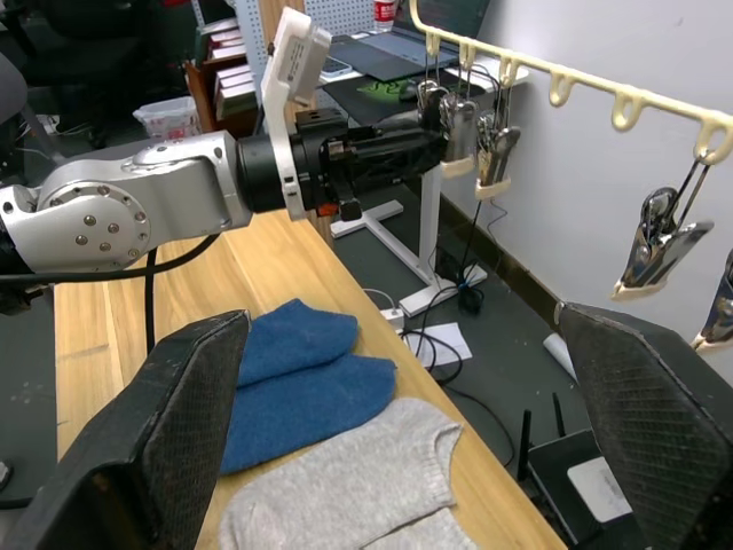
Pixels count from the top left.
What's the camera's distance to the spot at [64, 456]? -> Maybe 5.9 centimeters.
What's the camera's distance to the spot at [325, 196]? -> Maybe 29.2 centimeters.
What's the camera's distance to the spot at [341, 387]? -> Maybe 38.8 centimeters.
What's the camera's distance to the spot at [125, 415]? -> Maybe 6.3 centimeters.
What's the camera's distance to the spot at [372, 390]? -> Maybe 38.6 centimeters.
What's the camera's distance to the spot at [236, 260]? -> Maybe 54.0 centimeters.
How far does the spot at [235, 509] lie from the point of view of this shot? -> It's about 31.4 centimeters away.
